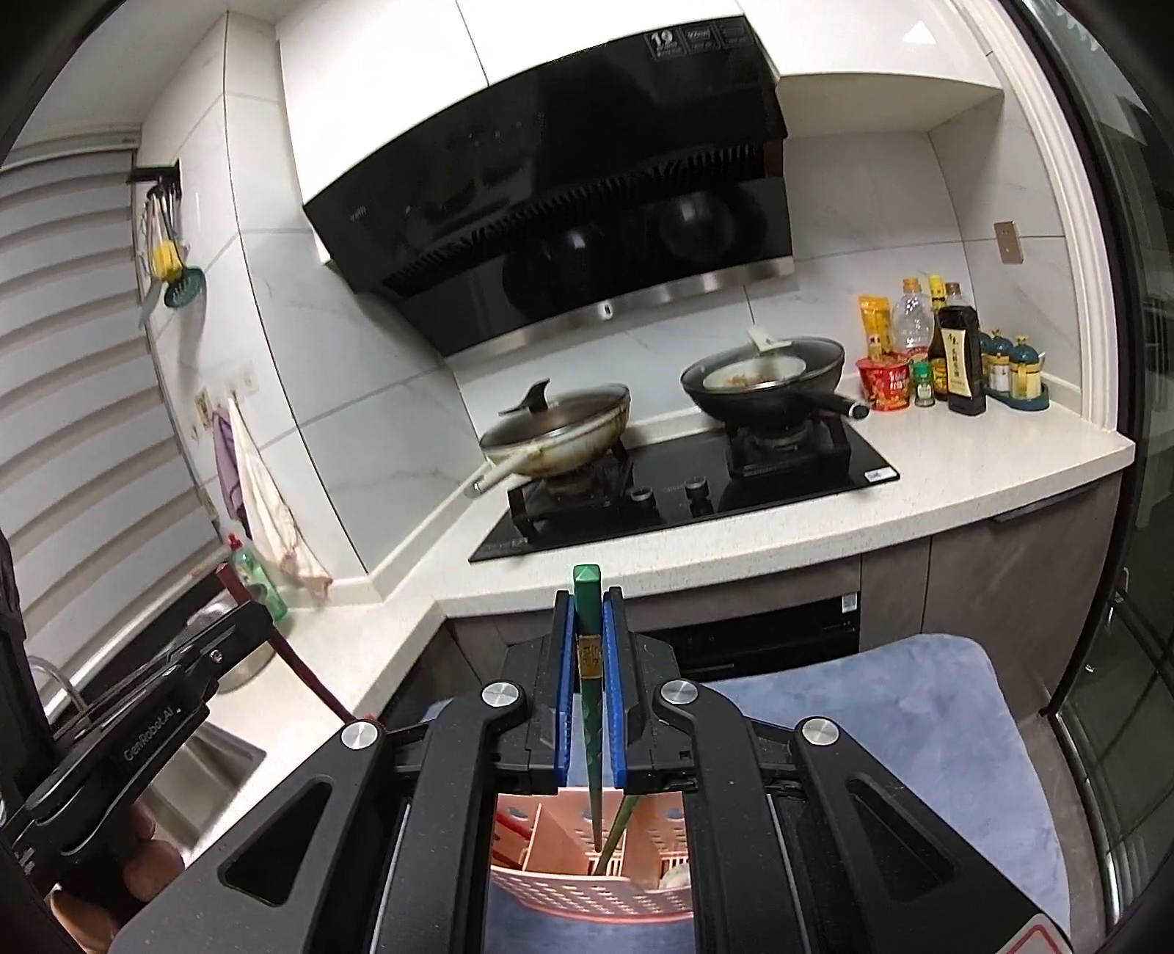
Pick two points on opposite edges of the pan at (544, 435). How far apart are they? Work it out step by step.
Physical size ≈ 30.1 cm
Edge pixels: (481, 445), (630, 406)
Size in the image = √((630 - 481)² + (445 - 406)²) = 154 px
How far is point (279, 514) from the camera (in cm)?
71.6
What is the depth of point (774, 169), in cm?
65.0
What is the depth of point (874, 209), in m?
0.786
